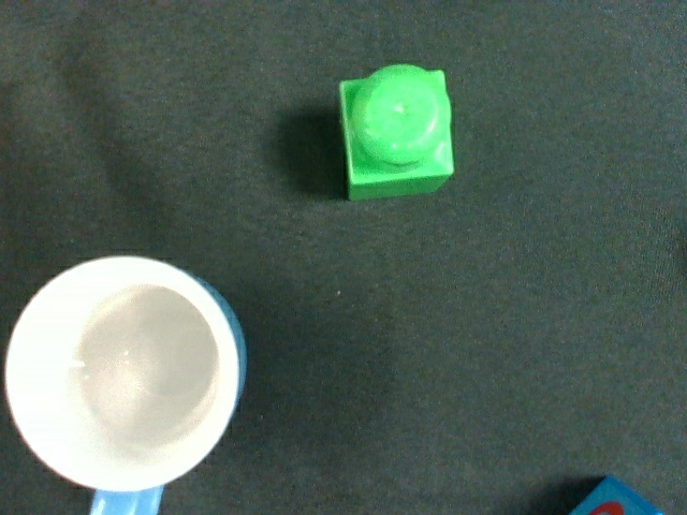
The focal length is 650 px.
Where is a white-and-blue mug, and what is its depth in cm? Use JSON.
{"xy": [121, 370], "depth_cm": 21.3}
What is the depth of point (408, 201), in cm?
22.9
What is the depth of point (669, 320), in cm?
22.7
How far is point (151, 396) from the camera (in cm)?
21.7
